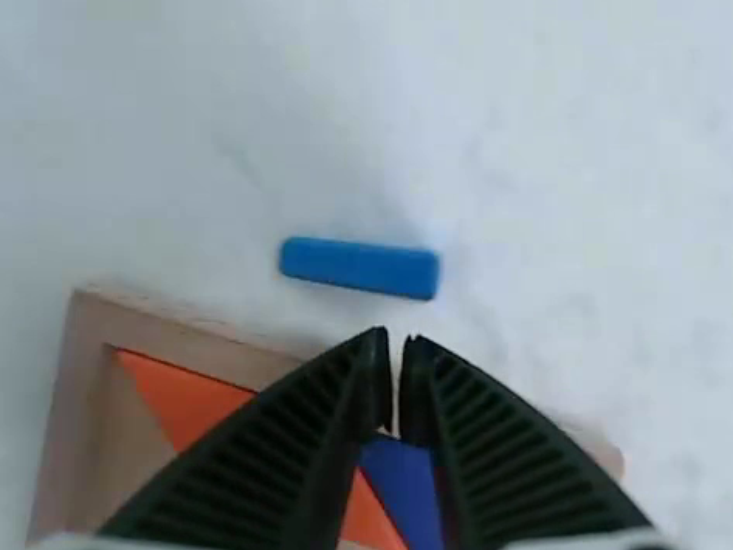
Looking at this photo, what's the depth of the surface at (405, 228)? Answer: Approx. 14.6 cm.
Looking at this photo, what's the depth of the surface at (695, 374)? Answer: Approx. 14.2 cm.
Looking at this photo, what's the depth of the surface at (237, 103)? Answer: Approx. 14.5 cm.
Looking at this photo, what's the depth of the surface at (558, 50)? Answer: Approx. 13.1 cm.
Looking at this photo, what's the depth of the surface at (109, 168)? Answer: Approx. 15.4 cm.
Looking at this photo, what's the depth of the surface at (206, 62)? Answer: Approx. 14.4 cm.
